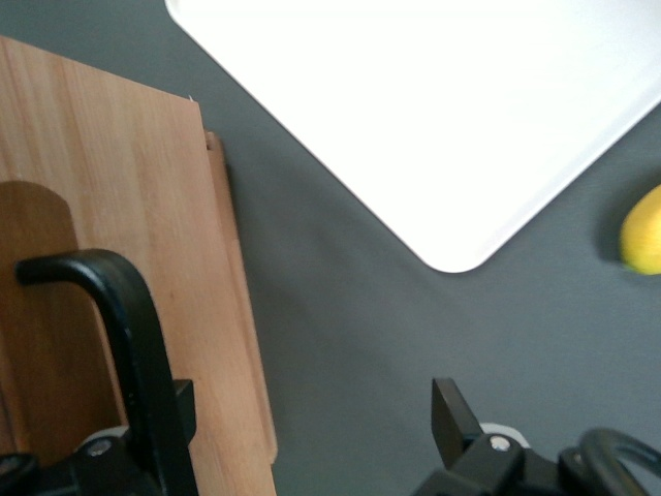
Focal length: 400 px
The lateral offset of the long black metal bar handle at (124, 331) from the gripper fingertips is 4.6 cm left.
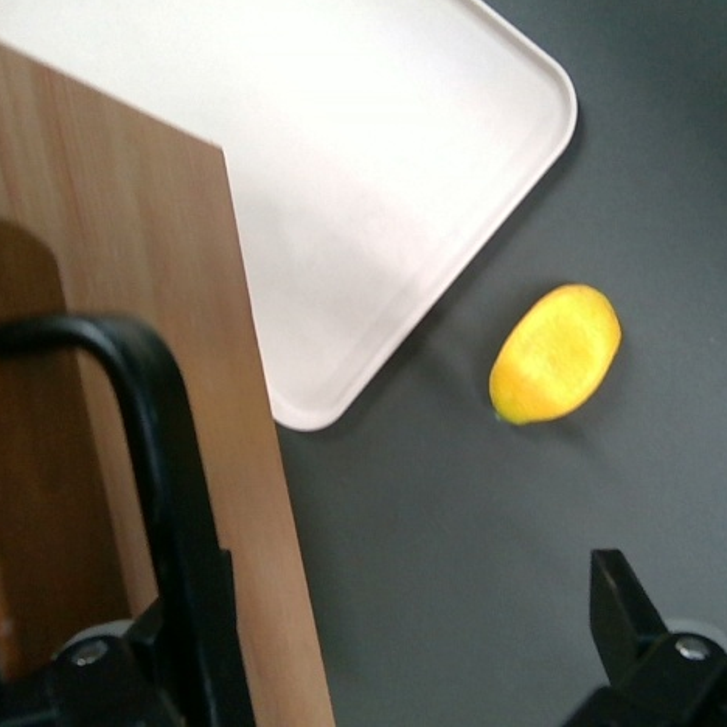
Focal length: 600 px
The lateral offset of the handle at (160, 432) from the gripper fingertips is 4.2 cm left.
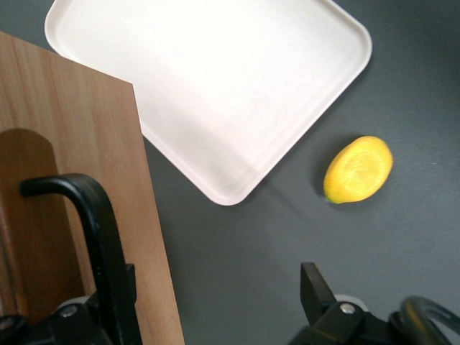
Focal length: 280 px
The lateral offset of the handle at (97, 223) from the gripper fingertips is 4.2 cm left.
